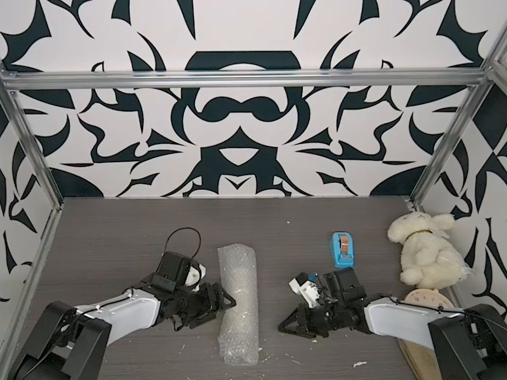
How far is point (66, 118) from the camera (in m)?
1.045
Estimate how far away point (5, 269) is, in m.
1.002
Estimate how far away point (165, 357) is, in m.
0.903
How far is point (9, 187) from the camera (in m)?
1.015
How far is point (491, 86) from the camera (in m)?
0.946
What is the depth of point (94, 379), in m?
0.501
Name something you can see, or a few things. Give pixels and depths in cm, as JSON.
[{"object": "white plush teddy bear", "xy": [430, 258], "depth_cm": 95.6}, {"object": "blue tape dispenser", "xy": [344, 254], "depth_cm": 105.8}]
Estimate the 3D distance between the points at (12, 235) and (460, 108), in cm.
123.7
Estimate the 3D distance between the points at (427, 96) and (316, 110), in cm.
28.9
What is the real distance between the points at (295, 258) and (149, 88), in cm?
60.1
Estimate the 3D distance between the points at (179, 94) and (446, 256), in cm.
79.8
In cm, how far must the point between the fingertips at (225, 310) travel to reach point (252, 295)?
7.8
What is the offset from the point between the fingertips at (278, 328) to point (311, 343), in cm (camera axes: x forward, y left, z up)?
2.1, -8.3, -4.2
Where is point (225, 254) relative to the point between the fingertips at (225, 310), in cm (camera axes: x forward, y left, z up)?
9.2, 0.0, 13.0
